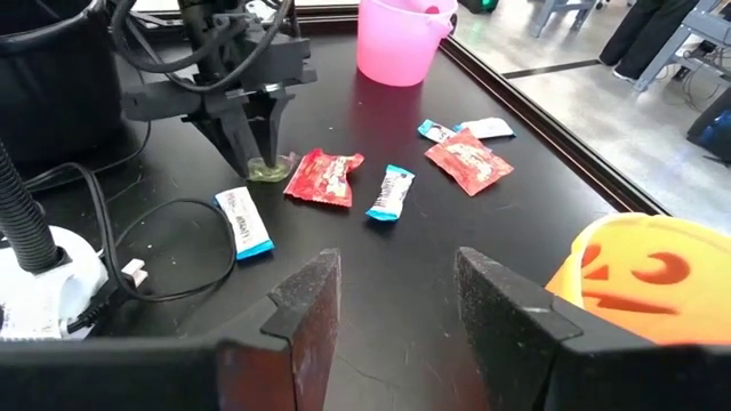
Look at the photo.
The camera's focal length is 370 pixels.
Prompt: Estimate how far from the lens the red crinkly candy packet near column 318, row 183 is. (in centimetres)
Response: Depth: 39.5 centimetres.

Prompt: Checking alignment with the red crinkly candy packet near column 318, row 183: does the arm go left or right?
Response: My answer: left.

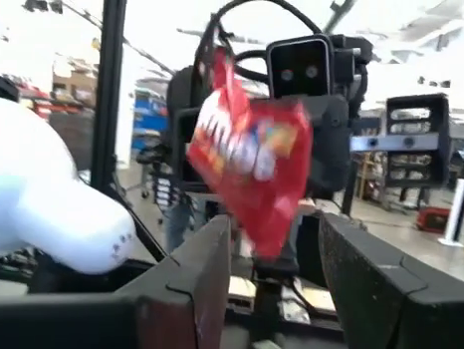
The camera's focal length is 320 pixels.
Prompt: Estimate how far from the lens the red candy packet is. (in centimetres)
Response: Depth: 11.9 centimetres.

